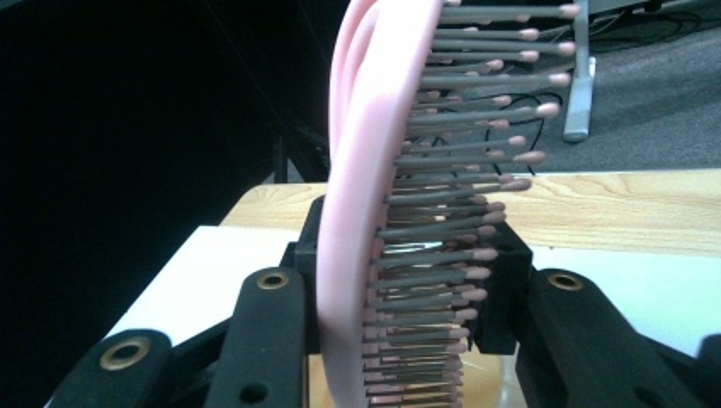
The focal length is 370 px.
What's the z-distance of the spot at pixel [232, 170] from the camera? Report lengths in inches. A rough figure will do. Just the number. 50
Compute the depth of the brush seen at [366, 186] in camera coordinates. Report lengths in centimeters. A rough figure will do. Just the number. 6
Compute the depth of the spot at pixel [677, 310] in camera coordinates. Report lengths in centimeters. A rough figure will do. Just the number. 19
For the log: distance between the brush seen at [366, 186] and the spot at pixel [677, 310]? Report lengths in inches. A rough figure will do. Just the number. 9
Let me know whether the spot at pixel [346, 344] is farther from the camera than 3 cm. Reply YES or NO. YES
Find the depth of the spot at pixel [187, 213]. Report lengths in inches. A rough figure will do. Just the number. 45
